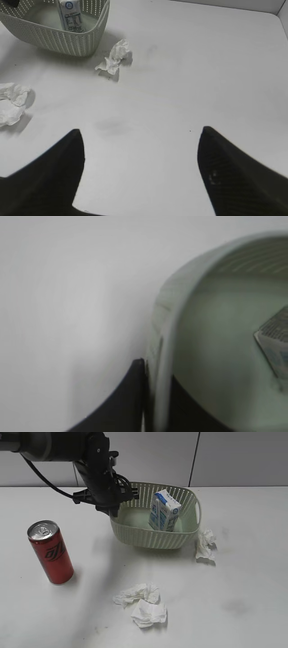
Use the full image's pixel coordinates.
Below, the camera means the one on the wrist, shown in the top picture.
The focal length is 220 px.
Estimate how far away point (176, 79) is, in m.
0.441
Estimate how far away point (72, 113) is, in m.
0.384
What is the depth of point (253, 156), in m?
0.339
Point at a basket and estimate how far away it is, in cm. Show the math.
Pixel: (68, 40)
Edge pixels: (6, 28), (105, 28)
Apparent span = 105 − 6 = 99 px
Physical span ≈ 18.3 cm
Distance from the camera = focal length × physical span / apparent span = 220 × 18.3 / 99 = 40.7 cm
